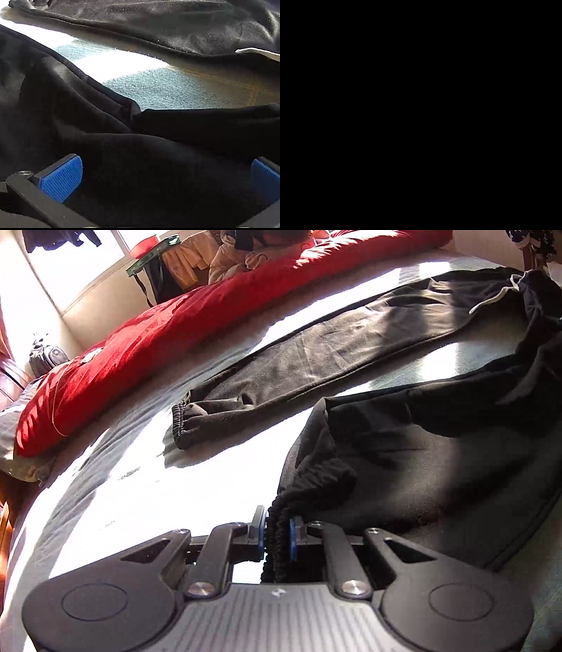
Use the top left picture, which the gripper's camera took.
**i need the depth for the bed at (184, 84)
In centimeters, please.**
approximately 27.9 cm

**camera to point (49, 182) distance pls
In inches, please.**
approximately 4.0 in

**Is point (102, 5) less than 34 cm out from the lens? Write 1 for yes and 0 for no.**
0

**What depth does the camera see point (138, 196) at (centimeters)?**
approximately 17.3 cm

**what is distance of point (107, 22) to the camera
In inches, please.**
approximately 14.6 in

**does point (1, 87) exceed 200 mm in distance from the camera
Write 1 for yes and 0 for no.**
1

